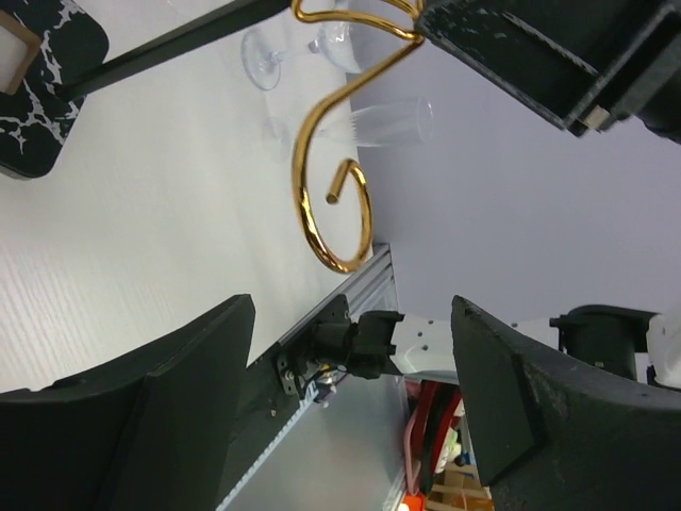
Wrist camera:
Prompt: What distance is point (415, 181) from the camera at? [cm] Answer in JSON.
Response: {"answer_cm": 80.0}

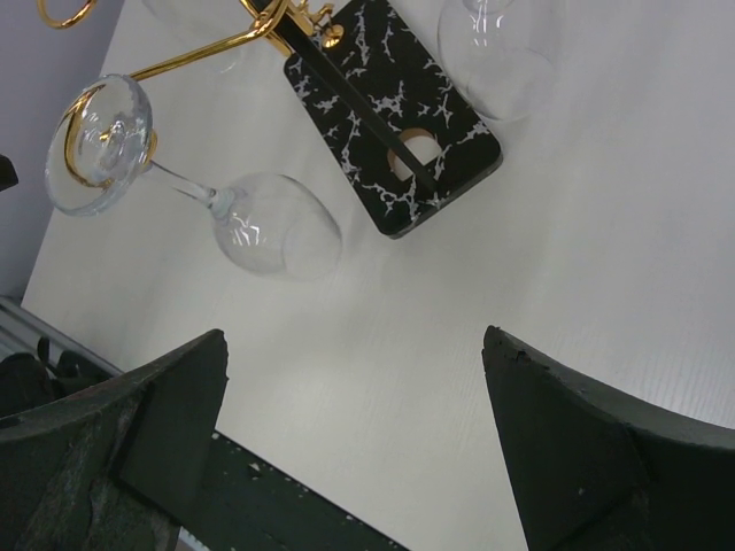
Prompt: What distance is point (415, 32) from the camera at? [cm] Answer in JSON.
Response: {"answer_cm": 48.0}

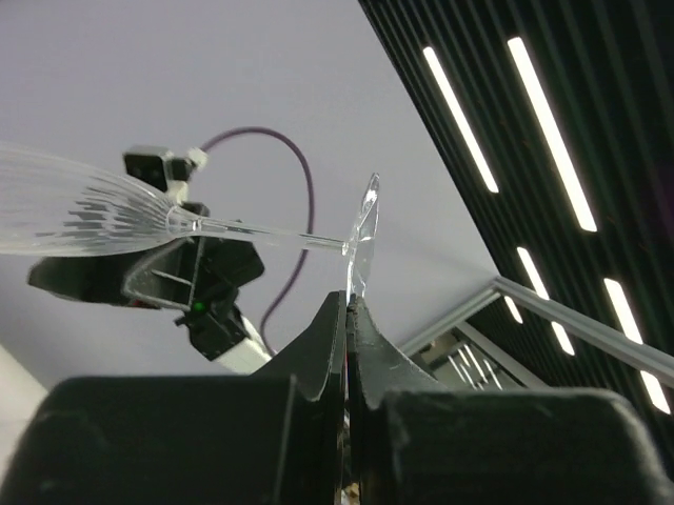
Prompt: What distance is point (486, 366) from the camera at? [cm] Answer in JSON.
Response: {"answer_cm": 526.5}

